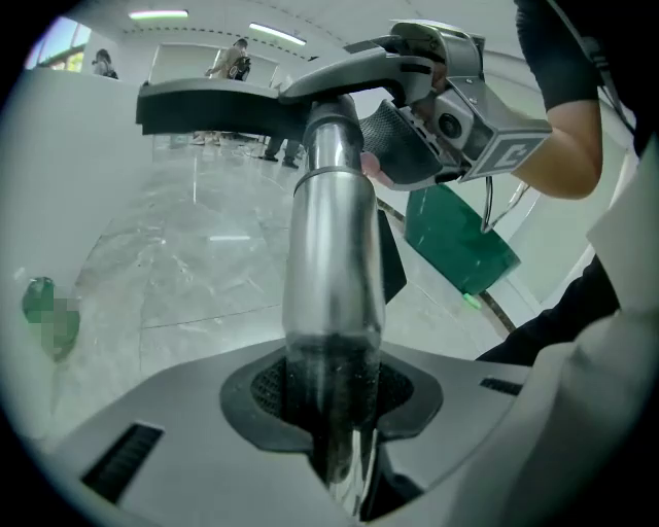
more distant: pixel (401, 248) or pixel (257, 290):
Pixel (401, 248).
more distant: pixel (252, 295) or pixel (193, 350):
Pixel (252, 295).
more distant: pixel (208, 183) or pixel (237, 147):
Pixel (237, 147).
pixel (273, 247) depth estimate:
60 cm.
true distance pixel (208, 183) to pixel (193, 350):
100 cm.
